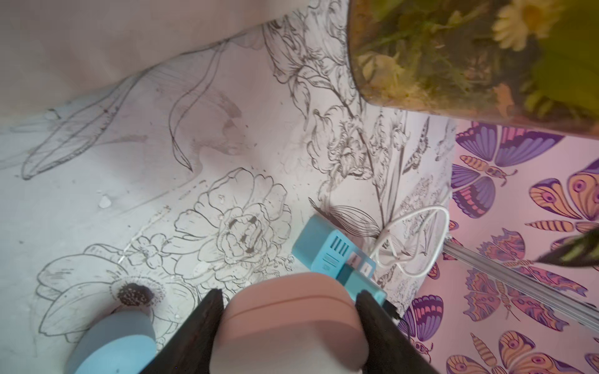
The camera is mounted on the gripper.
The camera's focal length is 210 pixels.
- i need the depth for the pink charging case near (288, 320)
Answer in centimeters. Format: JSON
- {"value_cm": 6.9}
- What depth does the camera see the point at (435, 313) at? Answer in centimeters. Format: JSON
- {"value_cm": 69.6}
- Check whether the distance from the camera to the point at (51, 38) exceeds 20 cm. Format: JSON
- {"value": false}
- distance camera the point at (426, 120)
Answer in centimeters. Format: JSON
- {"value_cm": 34.2}
